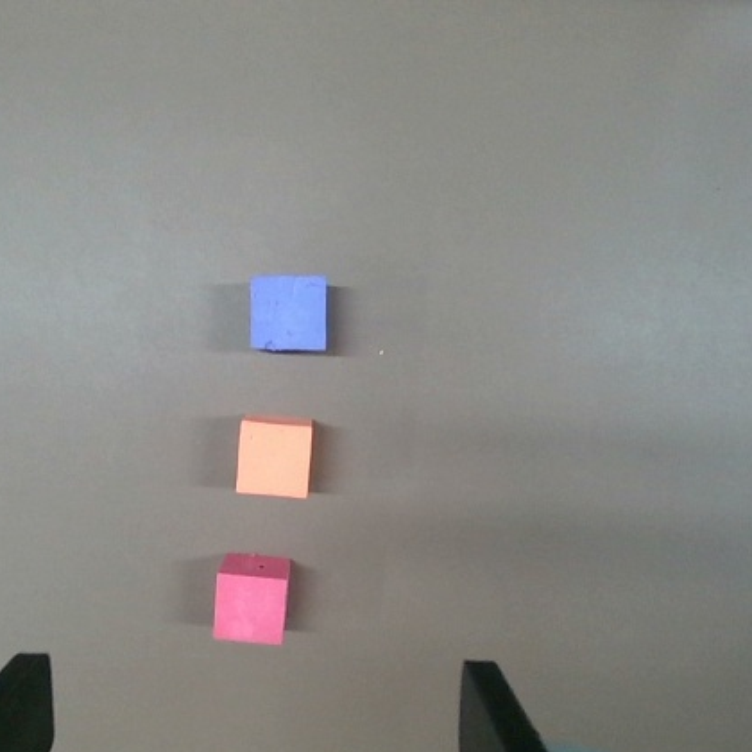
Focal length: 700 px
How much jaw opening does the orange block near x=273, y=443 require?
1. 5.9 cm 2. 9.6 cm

1. 5.9 cm

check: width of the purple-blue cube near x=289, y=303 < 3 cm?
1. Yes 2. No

2. No

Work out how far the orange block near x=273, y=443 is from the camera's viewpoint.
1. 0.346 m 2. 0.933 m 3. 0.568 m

3. 0.568 m

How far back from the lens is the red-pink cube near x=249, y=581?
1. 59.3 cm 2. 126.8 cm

1. 59.3 cm

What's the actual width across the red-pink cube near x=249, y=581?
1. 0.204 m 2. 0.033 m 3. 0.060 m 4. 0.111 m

3. 0.060 m

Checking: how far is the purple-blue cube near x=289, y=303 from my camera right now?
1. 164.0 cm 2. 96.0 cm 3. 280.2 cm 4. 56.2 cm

4. 56.2 cm

